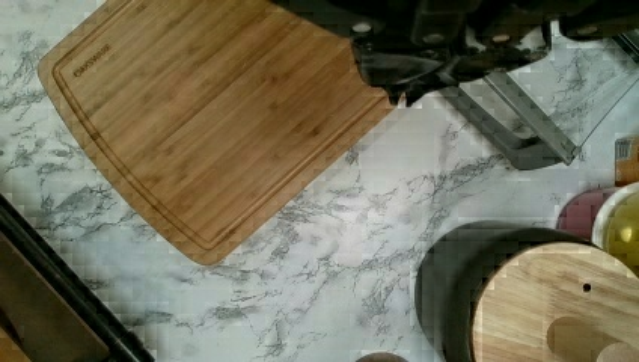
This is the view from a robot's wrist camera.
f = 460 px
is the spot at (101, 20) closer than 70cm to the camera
yep

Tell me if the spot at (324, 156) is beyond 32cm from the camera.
yep

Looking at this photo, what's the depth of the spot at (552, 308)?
34.8cm

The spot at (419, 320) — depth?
50.5cm

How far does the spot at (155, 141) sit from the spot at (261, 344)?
25.2cm

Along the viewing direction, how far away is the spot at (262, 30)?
51.4cm

